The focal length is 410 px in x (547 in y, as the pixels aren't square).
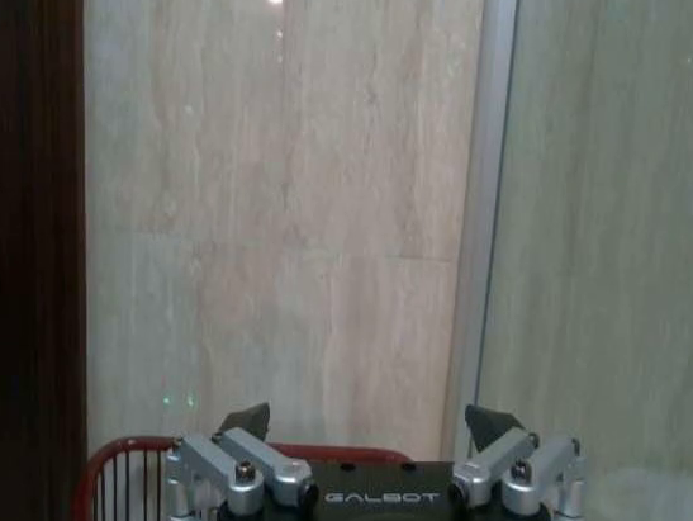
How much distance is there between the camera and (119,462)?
531 millimetres

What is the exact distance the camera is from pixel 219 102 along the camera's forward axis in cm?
51.9

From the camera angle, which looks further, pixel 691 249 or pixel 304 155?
pixel 304 155

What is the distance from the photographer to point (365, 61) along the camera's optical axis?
524mm

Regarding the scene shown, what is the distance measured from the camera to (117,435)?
0.546m

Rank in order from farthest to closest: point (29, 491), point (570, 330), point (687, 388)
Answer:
1. point (29, 491)
2. point (570, 330)
3. point (687, 388)

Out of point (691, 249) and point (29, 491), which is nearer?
point (691, 249)

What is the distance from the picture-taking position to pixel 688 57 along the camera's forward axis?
1.158ft

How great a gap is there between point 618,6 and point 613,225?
6.75 inches

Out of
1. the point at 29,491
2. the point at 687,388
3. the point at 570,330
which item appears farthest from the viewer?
the point at 29,491

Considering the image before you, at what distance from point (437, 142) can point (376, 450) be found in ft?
1.045

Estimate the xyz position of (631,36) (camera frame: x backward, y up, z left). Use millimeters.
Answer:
(-412, 166, -282)

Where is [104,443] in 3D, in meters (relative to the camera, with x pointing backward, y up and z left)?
(-0.545, -0.184, 0.326)

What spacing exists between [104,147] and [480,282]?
1.647 ft

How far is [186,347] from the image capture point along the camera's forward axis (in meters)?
0.543

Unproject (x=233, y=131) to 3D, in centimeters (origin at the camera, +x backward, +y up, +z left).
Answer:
(-52.4, 12.2, 14.2)

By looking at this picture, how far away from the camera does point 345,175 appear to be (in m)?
0.536

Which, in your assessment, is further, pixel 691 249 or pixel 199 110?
pixel 199 110

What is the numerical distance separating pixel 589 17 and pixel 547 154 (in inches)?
4.59

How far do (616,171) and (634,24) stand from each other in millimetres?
108

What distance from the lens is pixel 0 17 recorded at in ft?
1.868

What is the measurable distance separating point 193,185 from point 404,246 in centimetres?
27.9

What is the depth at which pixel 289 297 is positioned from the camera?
1.792 feet
